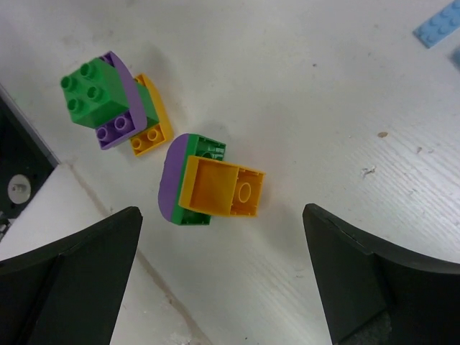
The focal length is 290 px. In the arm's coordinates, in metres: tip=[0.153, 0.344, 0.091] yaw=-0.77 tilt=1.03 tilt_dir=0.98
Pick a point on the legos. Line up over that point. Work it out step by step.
Legos: pixel (219, 188)
Going straight down, the gripper lands at: (234, 211)
Offset right in the image ~ -0.009 m
Offset up in the image ~ 0.014 m
Image right, in the arm's axes = (cos(yaw), sin(yaw)) = (cos(-0.77), sin(-0.77)) = (0.718, -0.696)
Image up, in the arm's axes = (-sin(yaw), cos(yaw)) = (0.696, 0.718)
Move = offset right * image right + offset up * image up = -0.009 * (0.718, -0.696) + 0.014 * (0.696, 0.718) = (0.003, 0.016) m
Goal = tip + move = (0.153, 0.344) + (0.003, 0.016) = (0.156, 0.360) m
Distance to move = sqrt(0.003**2 + 0.016**2) = 0.016 m
Lined up to begin with (within 0.02 m)? 0.016 < 0.02, so yes
